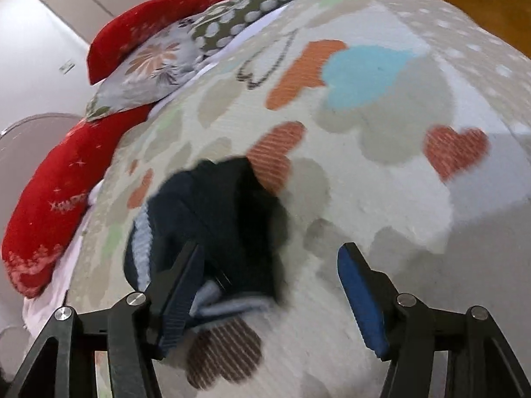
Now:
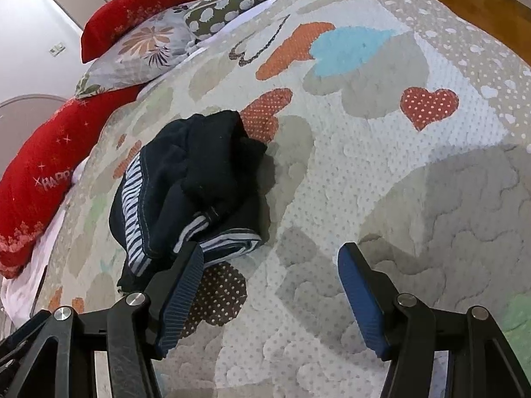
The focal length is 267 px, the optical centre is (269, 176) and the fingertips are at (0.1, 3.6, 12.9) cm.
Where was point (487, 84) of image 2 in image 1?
[518, 119]
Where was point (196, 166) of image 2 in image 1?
[204, 224]
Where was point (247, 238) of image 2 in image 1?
[261, 302]
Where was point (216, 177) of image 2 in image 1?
[225, 235]
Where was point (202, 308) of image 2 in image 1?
[220, 365]
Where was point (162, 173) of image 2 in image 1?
[170, 234]
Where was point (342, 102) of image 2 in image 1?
[360, 143]
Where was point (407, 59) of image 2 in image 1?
[429, 88]
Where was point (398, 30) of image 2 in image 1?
[417, 50]
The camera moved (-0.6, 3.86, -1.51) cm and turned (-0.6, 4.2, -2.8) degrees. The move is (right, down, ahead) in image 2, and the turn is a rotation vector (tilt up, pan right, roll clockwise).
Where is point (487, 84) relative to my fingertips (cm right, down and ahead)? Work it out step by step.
Same point in image 1: (518, 119)
Lens distortion: too large to triangulate
Estimated depth ≈ 14.3 cm
Right of the camera ≈ 16.7 cm
Down from the camera ≈ -7.0 cm
From the fingertips = (right, down, depth) − fingertips = (16.7, -7.0, 14.3) − (0.1, 3.6, 12.9) = (16.6, -10.6, 1.4) cm
Would closing now pinch that exact spot? no
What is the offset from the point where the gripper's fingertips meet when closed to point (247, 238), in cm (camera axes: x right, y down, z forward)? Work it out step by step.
Same point in image 1: (261, 302)
Lens distortion: too large to triangulate
Estimated depth ≈ 17.2 cm
Right of the camera = (x − centre x) × depth / focal length = (247 − 269) × 17.2 / 267 = -1.4 cm
Down from the camera = (y − centre y) × depth / focal length = (238 − 176) × 17.2 / 267 = 4.0 cm
From the fingertips = (right, down, depth) − fingertips = (-1.4, 4.0, 17.2) − (0.1, 3.6, 12.9) = (-1.5, 0.4, 4.3) cm
Would closing now pinch that exact spot? no
